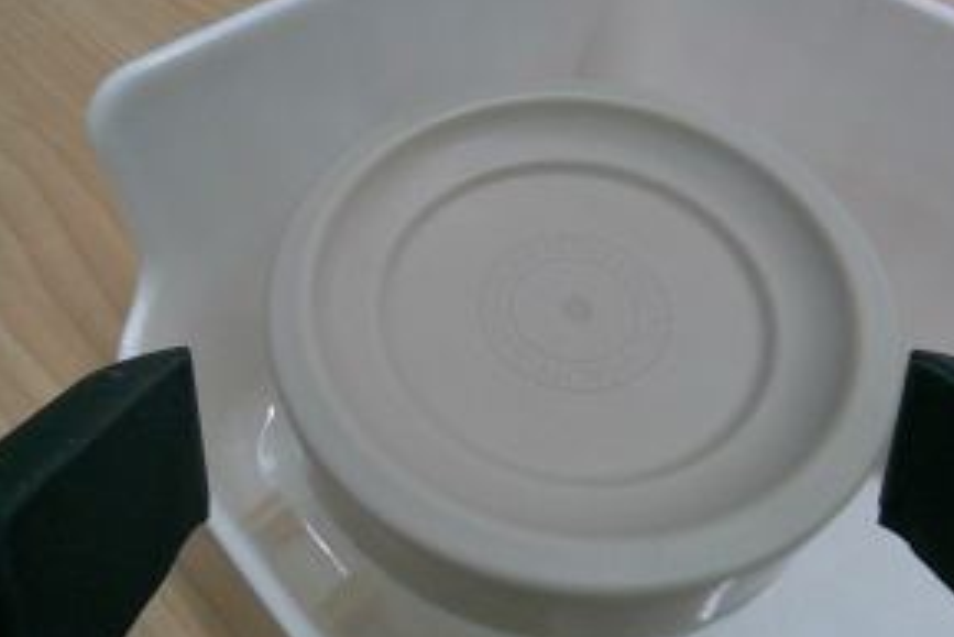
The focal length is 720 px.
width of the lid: 7.5 cm
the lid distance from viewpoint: 9.4 cm
